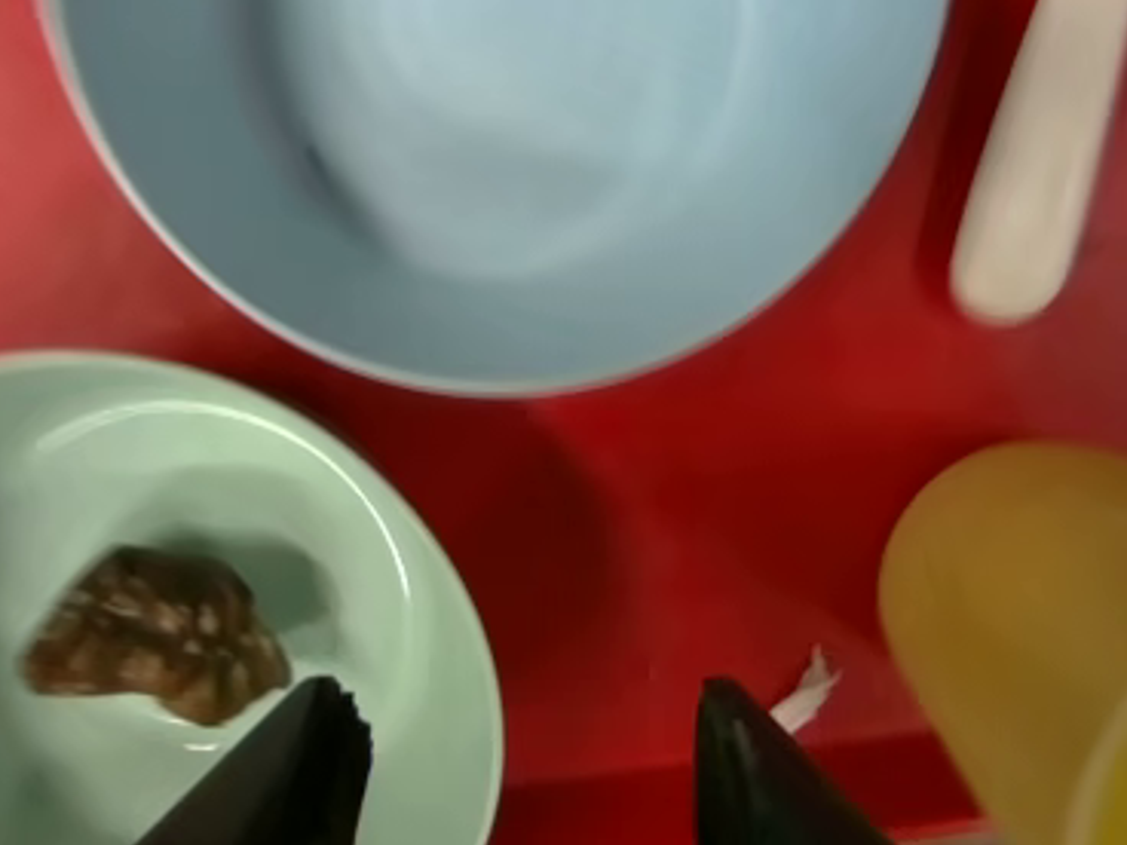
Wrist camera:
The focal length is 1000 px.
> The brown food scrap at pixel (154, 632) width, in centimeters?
2.4 cm
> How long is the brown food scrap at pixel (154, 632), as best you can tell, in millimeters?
38 mm
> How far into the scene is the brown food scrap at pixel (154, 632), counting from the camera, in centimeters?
16.5 cm
